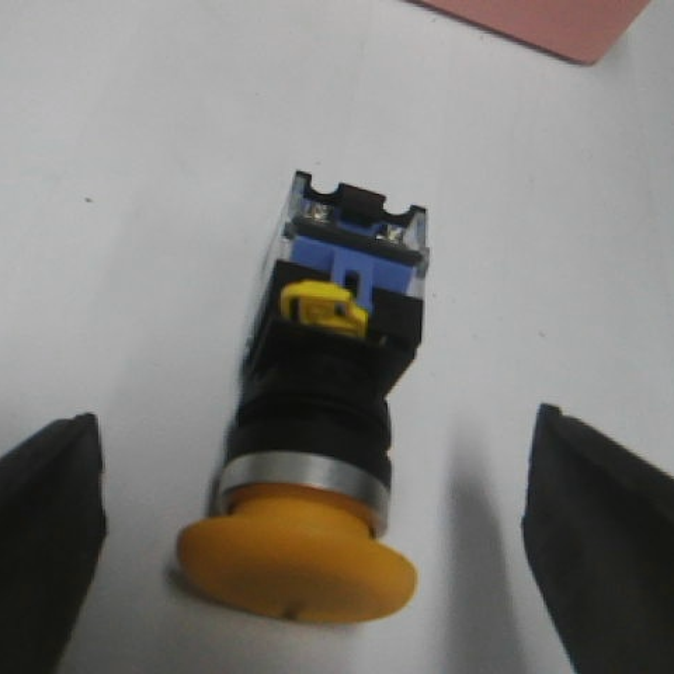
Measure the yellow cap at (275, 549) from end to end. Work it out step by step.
Actual size: about 3.6 cm
Endpoints: (180, 535), (414, 571)
Size in pixels = sqrt((414 - 180)^2 + (571 - 535)^2) = 237 px
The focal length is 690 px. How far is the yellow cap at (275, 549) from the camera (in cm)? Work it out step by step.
Depth = focal length * actual size / size in pixels = 690 * 3.6 / 237 = 10.5 cm
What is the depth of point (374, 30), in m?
0.23
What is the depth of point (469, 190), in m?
0.20
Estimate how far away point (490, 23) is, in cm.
24.1
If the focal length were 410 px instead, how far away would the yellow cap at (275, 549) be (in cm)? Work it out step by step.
Depth = focal length * actual size / size in pixels = 410 * 3.6 / 237 = 6.2 cm
